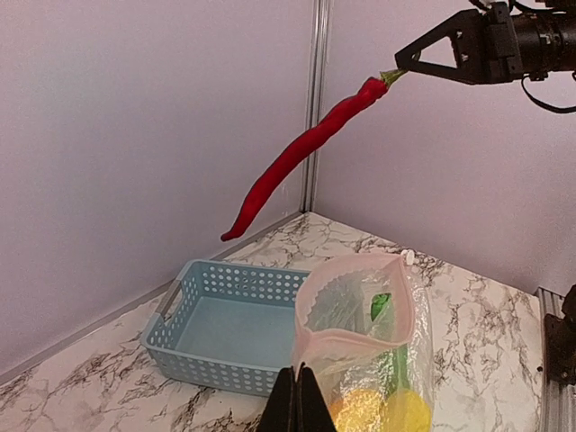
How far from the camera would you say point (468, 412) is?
0.337 meters

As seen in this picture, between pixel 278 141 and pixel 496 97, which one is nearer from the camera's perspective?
pixel 496 97

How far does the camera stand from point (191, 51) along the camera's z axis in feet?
1.563

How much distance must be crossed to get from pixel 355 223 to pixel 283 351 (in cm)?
51.6

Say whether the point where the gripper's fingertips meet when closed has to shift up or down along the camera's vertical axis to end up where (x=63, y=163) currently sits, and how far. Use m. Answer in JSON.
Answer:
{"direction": "up", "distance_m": 0.142}

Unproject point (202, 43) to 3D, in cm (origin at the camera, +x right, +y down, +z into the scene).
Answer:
(-17.1, -33.6, 48.8)

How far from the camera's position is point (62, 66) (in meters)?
0.310

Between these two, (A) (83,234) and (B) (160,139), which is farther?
(B) (160,139)

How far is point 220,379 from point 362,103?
365 mm

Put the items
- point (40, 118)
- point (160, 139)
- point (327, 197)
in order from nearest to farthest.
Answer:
point (40, 118), point (160, 139), point (327, 197)

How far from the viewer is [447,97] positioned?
0.609 metres

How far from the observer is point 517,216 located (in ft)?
1.940

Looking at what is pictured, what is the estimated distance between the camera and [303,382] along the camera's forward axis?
0.263 feet

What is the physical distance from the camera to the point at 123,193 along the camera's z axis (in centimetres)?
47.0

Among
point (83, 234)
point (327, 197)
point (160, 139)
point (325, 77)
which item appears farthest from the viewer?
point (327, 197)

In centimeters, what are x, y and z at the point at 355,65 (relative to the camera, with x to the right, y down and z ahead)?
(16.5, -41.2, 71.5)

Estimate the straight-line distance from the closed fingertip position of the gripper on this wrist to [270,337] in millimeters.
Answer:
408

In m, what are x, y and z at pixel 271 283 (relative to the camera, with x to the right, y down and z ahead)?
(-0.038, 0.106, 0.524)

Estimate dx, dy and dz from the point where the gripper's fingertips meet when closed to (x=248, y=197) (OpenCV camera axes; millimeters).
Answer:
(-48, -79, 225)

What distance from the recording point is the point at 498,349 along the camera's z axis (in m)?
0.441

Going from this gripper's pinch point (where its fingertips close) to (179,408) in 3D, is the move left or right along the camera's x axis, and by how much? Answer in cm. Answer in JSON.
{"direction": "left", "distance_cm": 15.7}

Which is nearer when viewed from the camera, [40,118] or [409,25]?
[40,118]

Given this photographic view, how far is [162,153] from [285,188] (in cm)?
40.9

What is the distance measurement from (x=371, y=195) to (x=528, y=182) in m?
0.425

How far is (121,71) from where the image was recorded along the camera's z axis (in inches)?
15.39

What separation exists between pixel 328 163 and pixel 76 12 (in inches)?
28.75

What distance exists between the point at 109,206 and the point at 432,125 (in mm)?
709
